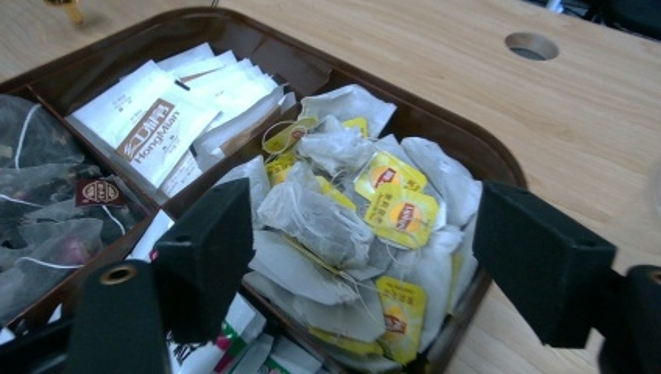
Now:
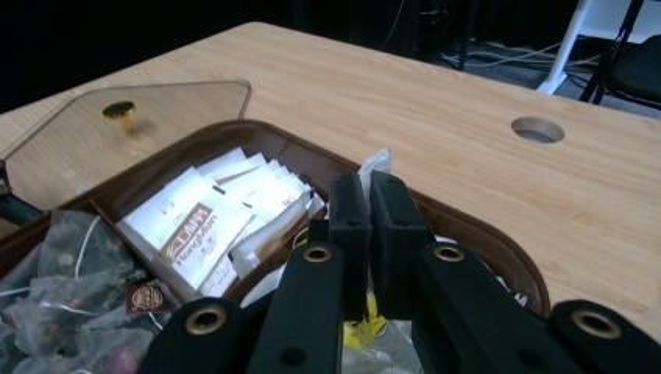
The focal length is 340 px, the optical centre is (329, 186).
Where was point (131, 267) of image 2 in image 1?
[82, 161]
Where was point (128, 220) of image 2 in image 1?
[79, 116]
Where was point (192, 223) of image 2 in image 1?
[152, 120]
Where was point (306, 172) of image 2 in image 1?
[281, 73]
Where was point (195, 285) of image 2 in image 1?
[156, 184]
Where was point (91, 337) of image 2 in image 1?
[37, 228]
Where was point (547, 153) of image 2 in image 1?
[539, 70]
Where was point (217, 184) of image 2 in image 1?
[180, 80]
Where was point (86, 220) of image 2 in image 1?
[24, 107]
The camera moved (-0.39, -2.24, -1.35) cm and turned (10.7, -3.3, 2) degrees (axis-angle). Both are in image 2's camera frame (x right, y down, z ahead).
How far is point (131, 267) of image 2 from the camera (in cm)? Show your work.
Same point in image 1: (82, 161)
Lens distortion: small
Corrected for the turn = (82, 161) rotated by (-10.7, 3.3, -2) degrees = (110, 233)
Shift in y = 233 - 267 = -34 px
Pixels from centre = 233 - 186 = 47 px
Depth = (focal length × move down - pixels from centre × move ahead) / shift = (340 × (-2.24) - 47 × (-1.35)) / (-34) = (-761.6 - (-63.45)) / (-34) = -698.15 / (-34) = 20.5 cm
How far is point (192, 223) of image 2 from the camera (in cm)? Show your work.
Same point in image 1: (152, 120)
Lens distortion: small
Corrected for the turn = (152, 120) rotated by (-10.7, 3.3, -2) degrees = (178, 191)
Shift in y = 191 - 223 = -32 px
Pixels from centre = 191 - 186 = 5 px
Depth = (focal length × move down - pixels from centre × move ahead) / shift = (340 × (-2.24) - 5 × (-1.35)) / (-32) = (-761.6 - (-6.75)) / (-32) = -754.85 / (-32) = 23.6 cm
